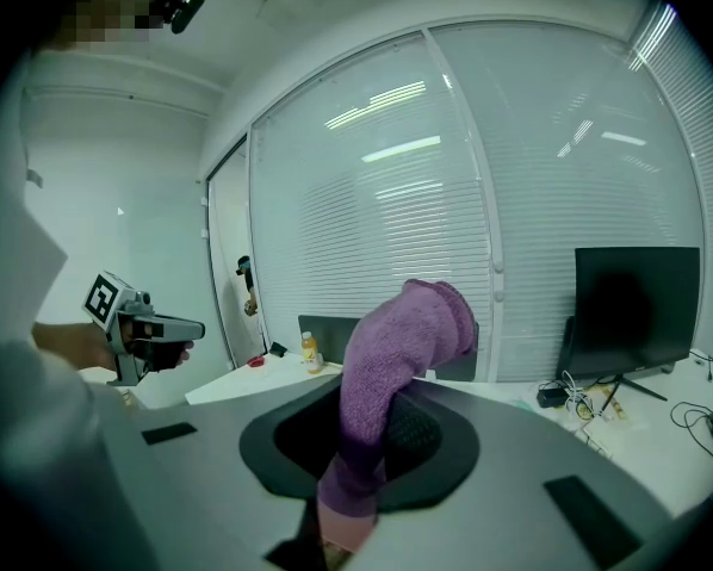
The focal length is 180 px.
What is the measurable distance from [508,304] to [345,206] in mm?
700

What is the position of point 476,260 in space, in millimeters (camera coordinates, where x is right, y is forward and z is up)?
(380, 506, 82)

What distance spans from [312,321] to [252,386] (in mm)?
411

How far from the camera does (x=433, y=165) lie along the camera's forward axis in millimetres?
526

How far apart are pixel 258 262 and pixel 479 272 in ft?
3.785

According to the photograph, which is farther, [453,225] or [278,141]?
[278,141]

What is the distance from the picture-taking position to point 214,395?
0.596m

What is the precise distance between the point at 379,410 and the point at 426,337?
43 mm

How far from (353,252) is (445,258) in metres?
0.350

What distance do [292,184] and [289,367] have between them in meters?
0.938

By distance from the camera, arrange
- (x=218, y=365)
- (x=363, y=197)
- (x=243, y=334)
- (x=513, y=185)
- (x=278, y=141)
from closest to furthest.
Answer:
(x=513, y=185) < (x=363, y=197) < (x=278, y=141) < (x=218, y=365) < (x=243, y=334)

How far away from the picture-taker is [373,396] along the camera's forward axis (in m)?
0.077

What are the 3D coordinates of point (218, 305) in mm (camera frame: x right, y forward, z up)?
(-1408, 1599, -198)

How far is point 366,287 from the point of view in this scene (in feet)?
2.336

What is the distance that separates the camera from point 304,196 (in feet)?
2.678

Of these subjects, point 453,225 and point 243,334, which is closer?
point 453,225

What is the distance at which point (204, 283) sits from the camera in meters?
1.503

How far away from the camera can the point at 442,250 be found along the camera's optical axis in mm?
556

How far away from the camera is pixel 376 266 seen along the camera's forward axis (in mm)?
681

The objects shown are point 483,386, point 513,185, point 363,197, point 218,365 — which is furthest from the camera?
point 218,365

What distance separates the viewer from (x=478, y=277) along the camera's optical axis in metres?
0.507

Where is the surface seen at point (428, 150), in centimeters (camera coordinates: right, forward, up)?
(24.8, 52.5, 47.8)

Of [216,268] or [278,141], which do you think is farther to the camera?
[216,268]
